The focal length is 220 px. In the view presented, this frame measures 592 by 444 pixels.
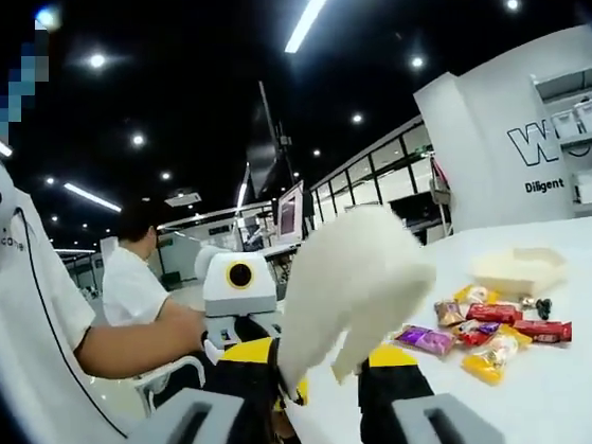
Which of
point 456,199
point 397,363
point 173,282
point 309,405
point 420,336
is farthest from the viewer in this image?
point 173,282

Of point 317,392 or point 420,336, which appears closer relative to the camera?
point 317,392

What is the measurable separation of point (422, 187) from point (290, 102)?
252.0 centimetres

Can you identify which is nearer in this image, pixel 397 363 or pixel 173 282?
pixel 397 363

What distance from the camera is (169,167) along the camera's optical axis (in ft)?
11.735

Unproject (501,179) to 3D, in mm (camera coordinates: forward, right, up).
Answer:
(1630, 2198, 536)

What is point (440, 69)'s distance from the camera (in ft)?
6.379

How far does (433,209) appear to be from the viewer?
2.540 meters

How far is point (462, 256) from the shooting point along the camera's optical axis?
51.2cm

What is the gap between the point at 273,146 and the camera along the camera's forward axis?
0.784 meters

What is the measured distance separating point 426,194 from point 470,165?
0.880 m

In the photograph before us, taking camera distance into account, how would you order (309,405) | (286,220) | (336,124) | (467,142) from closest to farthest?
(309,405) < (286,220) < (467,142) < (336,124)

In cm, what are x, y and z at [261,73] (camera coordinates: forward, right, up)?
(215.2, -43.1, 171.9)

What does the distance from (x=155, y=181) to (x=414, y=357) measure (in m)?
4.744

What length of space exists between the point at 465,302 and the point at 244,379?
338 mm

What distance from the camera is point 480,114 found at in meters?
1.729

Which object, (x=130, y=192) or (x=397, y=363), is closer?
(x=397, y=363)

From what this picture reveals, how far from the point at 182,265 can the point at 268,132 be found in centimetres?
504.7

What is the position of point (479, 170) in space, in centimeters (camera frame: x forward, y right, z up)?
(183.1, 201.2, 64.3)

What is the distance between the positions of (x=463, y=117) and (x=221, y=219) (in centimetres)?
501.6

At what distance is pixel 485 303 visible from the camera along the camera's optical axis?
0.216 metres

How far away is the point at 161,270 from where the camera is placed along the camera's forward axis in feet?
15.531

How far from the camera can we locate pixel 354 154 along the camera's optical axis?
4.752 meters
